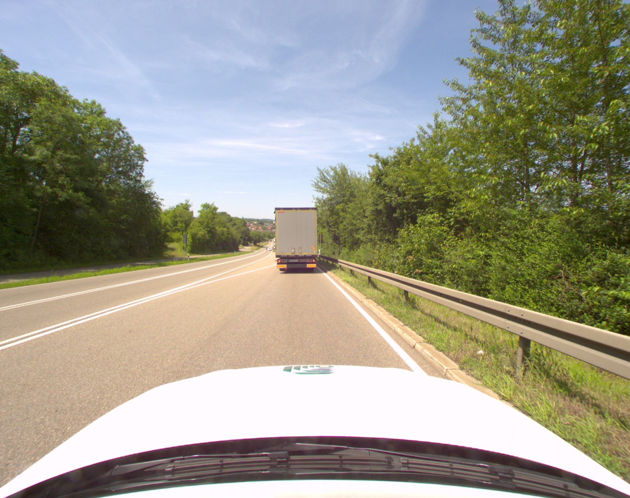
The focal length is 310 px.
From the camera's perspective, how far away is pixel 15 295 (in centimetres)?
1021

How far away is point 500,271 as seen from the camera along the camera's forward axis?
7.18 m

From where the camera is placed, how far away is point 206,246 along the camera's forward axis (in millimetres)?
73279

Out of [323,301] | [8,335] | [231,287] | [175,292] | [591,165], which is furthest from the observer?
[231,287]

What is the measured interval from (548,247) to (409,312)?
2.93 metres

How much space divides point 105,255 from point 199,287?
1035 inches

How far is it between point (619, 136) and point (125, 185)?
46274mm

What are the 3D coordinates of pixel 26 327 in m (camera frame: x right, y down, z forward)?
(-5.78, 1.54, 5.99)

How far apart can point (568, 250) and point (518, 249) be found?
1183 millimetres

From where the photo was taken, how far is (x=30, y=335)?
5258 millimetres

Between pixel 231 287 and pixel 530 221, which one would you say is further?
pixel 231 287

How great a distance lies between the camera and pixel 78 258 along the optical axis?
27734 mm

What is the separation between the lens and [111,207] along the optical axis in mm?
33196

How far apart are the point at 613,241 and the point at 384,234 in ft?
42.1

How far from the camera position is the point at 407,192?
44.3 ft

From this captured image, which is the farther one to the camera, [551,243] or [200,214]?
[200,214]

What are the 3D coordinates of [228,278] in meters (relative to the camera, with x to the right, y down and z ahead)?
(-4.54, 1.50, 16.06)

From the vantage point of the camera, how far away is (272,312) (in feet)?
24.1

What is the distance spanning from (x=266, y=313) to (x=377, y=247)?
12032 mm

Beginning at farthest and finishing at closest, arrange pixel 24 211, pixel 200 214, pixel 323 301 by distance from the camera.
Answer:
pixel 200 214, pixel 24 211, pixel 323 301

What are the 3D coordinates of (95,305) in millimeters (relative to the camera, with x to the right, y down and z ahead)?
(-6045, 1527, 8292)

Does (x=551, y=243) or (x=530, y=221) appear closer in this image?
(x=551, y=243)

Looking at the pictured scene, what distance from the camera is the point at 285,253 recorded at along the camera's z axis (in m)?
18.5
